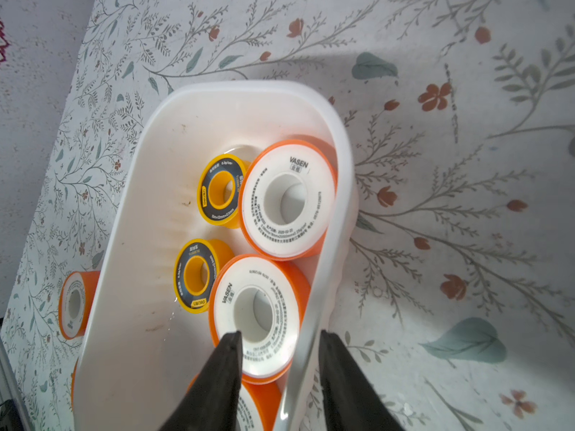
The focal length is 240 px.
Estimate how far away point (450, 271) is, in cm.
12.7
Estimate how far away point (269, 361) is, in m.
0.145
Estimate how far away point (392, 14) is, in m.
0.163
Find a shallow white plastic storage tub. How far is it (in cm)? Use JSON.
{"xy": [146, 347], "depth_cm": 21.3}
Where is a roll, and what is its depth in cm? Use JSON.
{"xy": [290, 180], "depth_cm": 16.1}
